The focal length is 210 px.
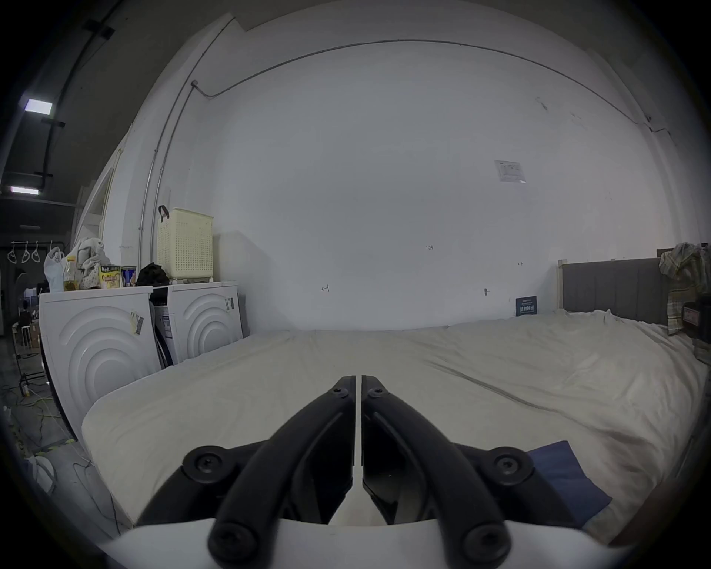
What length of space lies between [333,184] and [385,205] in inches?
14.21

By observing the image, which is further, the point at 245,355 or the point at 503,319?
the point at 503,319

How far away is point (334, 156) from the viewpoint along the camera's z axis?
48.86 inches

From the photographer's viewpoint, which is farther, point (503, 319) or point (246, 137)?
point (246, 137)

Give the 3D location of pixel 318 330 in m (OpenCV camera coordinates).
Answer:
(-0.219, 0.268, 1.207)

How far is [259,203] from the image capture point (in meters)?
1.350

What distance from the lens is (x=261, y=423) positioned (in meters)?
0.360

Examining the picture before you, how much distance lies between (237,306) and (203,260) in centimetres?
41.5

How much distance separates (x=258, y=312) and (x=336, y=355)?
2.813 ft

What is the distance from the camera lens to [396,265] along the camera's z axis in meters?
1.207

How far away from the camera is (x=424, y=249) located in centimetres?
117.7

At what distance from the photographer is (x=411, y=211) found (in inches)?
46.50

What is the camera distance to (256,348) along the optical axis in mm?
890

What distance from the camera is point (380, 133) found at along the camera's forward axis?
1183mm

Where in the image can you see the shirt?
(569, 481)

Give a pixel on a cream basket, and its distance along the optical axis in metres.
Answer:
(186,242), 1.044 metres

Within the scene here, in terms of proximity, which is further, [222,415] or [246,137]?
[246,137]

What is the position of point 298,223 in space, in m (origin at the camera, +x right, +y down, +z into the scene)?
(-0.373, -0.403, 1.302)

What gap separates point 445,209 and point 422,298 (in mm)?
555
